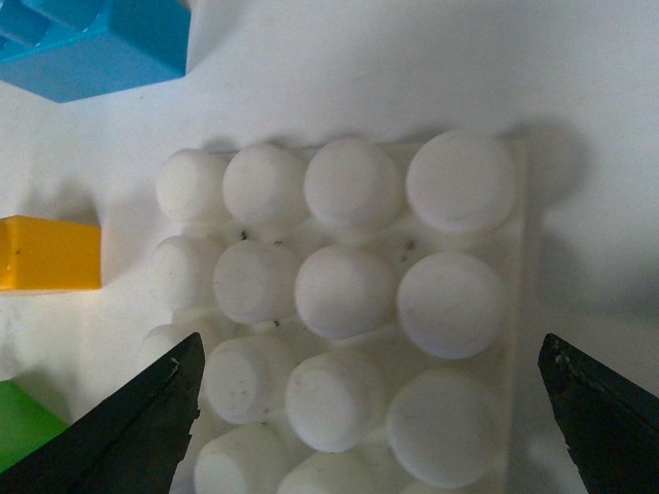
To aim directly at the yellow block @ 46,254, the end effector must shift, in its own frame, down.
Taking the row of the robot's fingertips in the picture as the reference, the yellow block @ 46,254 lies above it.
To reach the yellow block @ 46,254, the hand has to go left.
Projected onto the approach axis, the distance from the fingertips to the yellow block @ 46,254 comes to 3.2 in.
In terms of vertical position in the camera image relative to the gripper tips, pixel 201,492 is further down.
